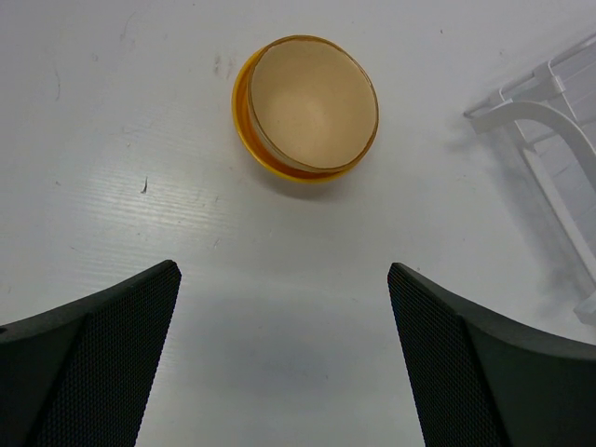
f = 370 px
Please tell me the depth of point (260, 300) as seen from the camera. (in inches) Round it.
approximately 13 in
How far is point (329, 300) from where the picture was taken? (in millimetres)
approximately 353 mm
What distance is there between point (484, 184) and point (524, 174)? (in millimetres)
approximately 58 mm
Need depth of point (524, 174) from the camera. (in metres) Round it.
approximately 0.42 m
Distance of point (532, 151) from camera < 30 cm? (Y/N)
N
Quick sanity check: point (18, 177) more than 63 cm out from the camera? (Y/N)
N
